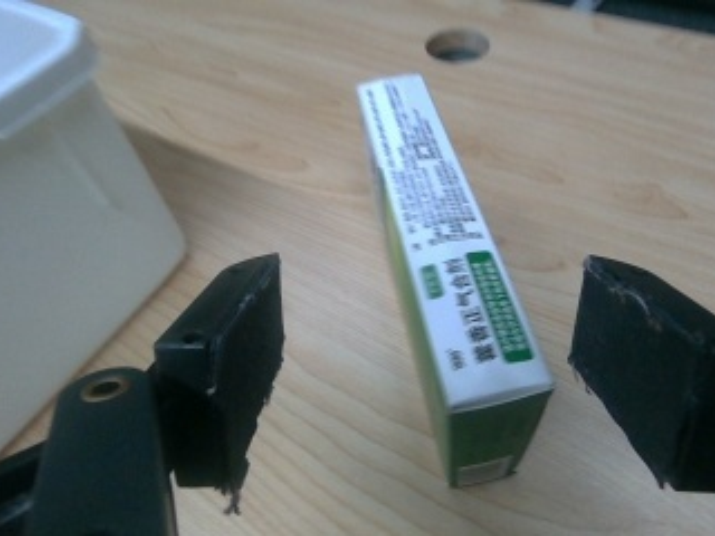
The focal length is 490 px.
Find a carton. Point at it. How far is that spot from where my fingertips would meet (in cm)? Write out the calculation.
Where the fingertips would meet: pixel (419, 295), depth ≈ 11.2 cm
Carton: pixel (450, 291), depth ≈ 13.6 cm
Ahead = object depth - fingertip depth = 13.6 - 11.2 = 2.4 cm
Right of the fingertips ≈ 1.0 cm
Down from the fingertips ≈ 0.0 cm
Straight-line distance = sqrt(ahead^2 + right^2 + down^2) = sqrt(2.4^2 + 1.0^2 + 0.0^2) = 2.6 cm
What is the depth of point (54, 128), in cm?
17.6
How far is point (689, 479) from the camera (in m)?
0.073
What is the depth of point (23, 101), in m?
0.160
